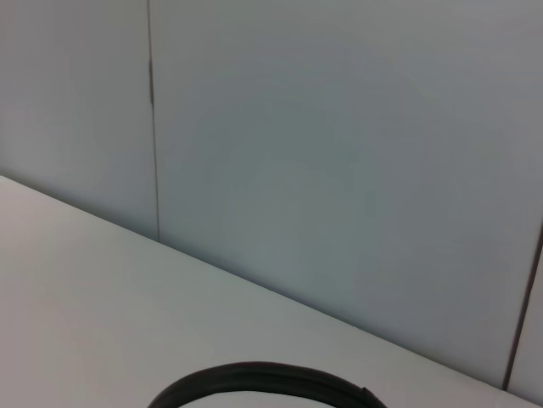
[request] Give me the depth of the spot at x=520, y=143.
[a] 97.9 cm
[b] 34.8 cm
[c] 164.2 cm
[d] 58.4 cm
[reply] b
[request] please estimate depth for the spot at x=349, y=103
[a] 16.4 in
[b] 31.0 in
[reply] a
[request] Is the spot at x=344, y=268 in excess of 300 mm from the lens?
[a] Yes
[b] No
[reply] a
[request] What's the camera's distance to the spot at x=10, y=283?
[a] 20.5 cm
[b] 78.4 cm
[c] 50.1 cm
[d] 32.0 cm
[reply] c
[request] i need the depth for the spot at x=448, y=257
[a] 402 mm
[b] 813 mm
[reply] a
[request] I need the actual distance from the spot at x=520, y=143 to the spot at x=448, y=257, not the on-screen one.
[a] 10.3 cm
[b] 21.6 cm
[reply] a
